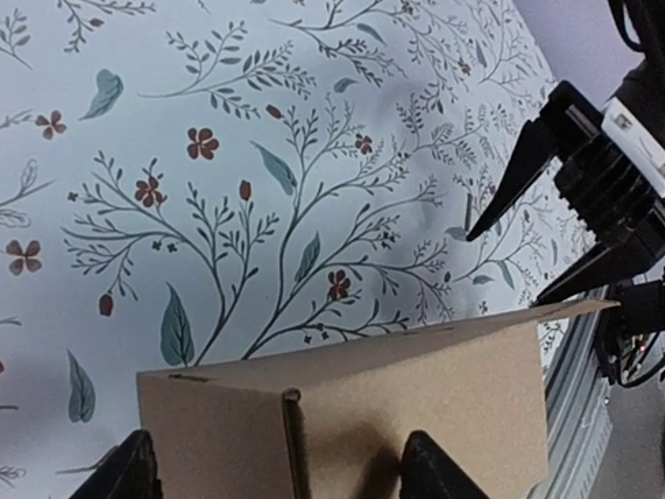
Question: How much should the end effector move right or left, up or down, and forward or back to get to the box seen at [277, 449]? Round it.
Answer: 0 cm to the left; 1 cm up; 0 cm back

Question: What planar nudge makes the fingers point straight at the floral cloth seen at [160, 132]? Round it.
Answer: 5 cm to the left; 4 cm up

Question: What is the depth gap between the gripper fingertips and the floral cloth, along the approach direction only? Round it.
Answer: 13 cm

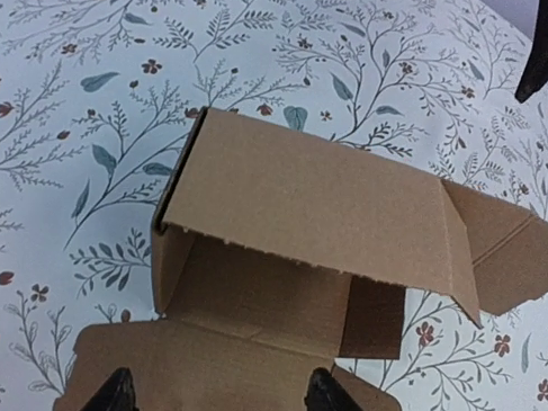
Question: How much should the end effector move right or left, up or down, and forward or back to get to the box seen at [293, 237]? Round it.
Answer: 2 cm to the right; 2 cm up; 4 cm forward

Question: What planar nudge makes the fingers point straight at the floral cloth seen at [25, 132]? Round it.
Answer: 15 cm to the left; 2 cm up

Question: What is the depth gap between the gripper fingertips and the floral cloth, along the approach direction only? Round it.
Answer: 19 cm

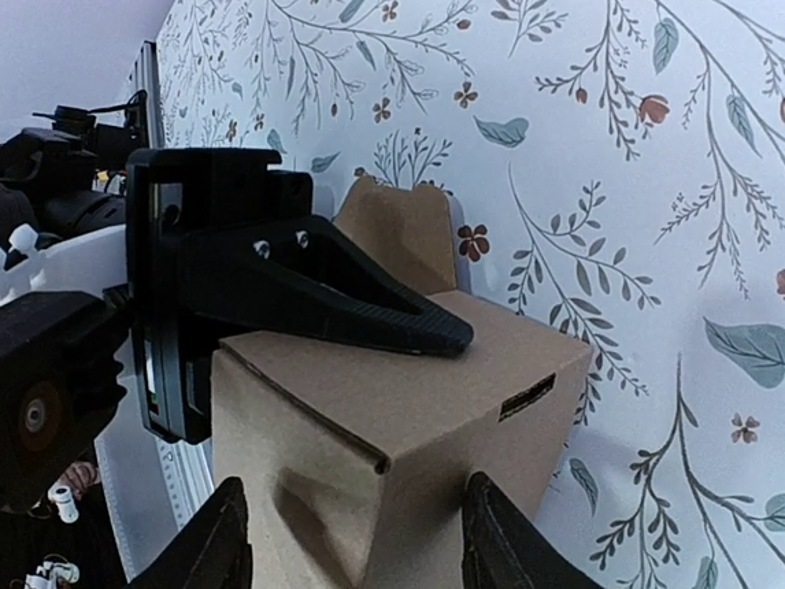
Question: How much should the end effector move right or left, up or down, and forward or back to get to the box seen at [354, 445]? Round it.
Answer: 0 cm to the left; 2 cm up; 0 cm back

